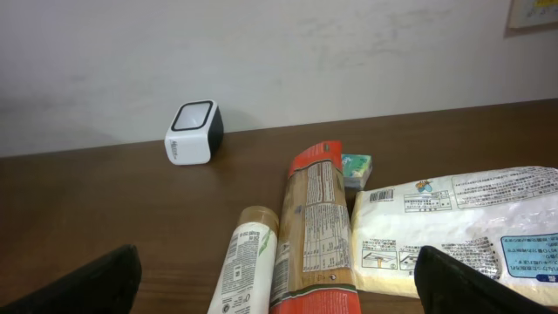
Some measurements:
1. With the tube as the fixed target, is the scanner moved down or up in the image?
down
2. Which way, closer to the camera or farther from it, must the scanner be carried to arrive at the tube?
closer
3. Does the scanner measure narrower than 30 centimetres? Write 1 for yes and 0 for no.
1
